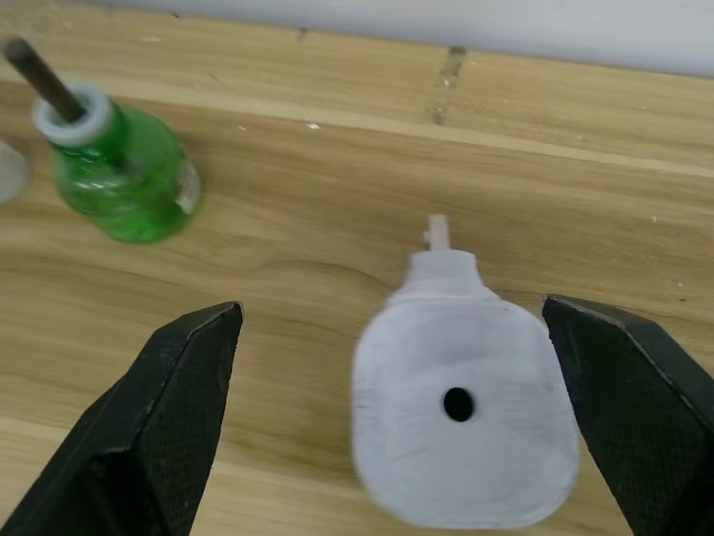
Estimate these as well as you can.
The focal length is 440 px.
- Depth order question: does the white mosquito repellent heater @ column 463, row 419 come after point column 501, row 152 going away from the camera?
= No.
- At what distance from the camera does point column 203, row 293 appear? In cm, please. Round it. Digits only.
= 16
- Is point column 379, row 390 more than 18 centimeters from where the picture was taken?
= No.
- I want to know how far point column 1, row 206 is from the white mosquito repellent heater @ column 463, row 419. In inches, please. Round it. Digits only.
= 8
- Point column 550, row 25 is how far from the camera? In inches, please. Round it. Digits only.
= 7
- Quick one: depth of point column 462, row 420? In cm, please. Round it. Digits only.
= 11
